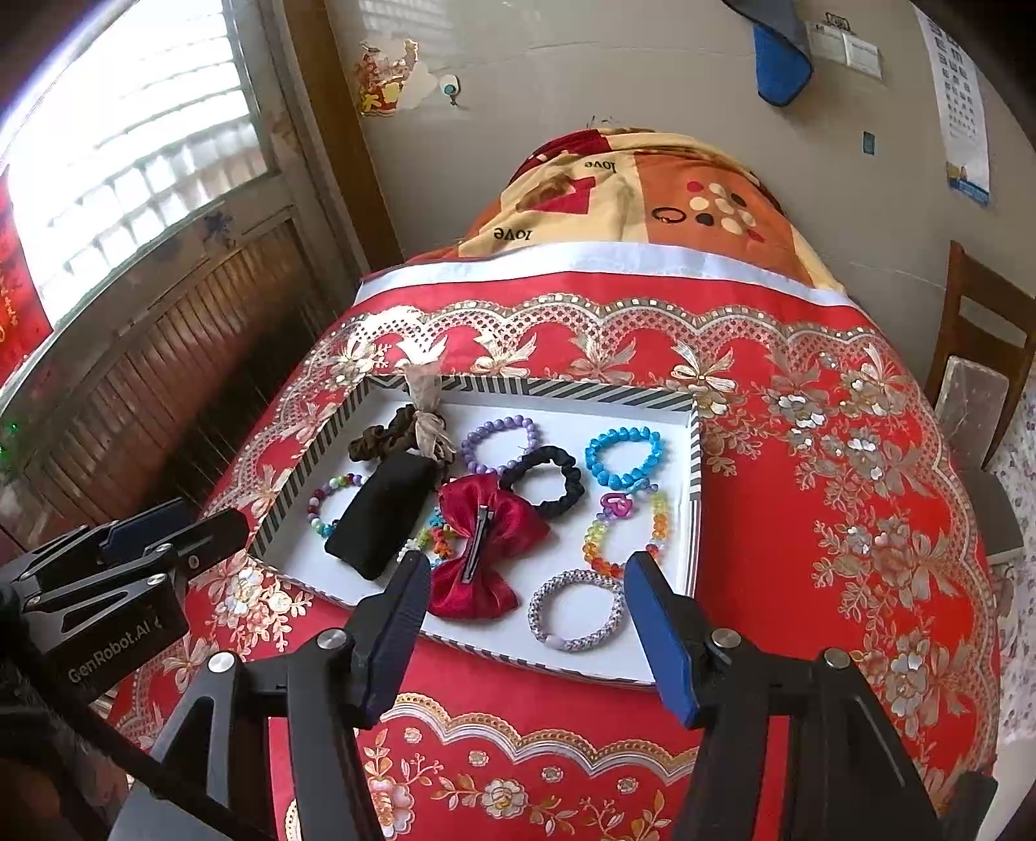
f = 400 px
Is the black pouch the wrong answer to 'which is more to the left in this image, the black pouch or the black scrunchie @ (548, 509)?'
=> no
Which edge of the image, right or left, should be trimmed inward to remove the black pouch while keeping the black scrunchie?
=> left
Is it false that the red gold-patterned cloth @ (840, 532) sits left of the photo's centre?
=> yes
Assuming x increases rightward, does the red gold-patterned cloth @ (840, 532) have a smaller x-coordinate than the image's centre pixel?
=> no
